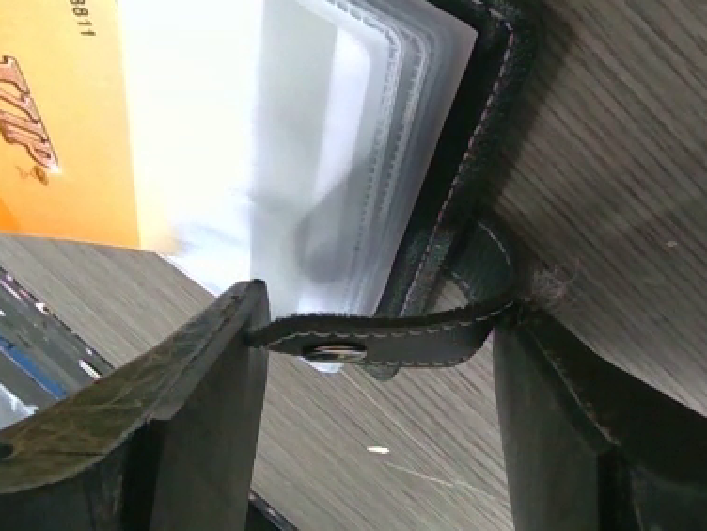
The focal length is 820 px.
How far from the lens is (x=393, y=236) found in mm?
133

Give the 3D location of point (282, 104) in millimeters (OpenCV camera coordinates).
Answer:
(-11, -24, 122)

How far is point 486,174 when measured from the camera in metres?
0.128

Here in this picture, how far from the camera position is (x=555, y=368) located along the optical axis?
102 millimetres

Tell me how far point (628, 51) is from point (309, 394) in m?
0.144

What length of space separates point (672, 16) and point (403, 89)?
0.116 feet

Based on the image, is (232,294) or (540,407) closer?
(540,407)

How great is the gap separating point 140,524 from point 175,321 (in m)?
0.162

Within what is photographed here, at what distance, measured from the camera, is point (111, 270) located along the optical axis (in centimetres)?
23.6

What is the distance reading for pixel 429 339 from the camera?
13.0 cm

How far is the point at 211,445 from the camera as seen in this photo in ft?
0.342

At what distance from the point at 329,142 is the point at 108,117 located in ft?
0.160

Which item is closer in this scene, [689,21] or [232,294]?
[689,21]

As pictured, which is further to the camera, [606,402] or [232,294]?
[232,294]

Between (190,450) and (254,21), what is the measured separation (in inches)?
2.32

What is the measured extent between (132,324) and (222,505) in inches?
5.98

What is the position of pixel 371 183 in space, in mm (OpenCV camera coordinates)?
(3, -13, 125)

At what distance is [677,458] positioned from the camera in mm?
71

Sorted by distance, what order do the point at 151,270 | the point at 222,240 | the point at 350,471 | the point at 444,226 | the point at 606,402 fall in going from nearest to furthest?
the point at 606,402 → the point at 444,226 → the point at 222,240 → the point at 151,270 → the point at 350,471

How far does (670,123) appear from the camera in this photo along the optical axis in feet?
0.342

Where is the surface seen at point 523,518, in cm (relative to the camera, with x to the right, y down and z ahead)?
(2.4, 3.6, 11.7)

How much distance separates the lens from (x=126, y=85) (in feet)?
0.459

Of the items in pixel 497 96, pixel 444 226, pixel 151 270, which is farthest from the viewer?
pixel 151 270
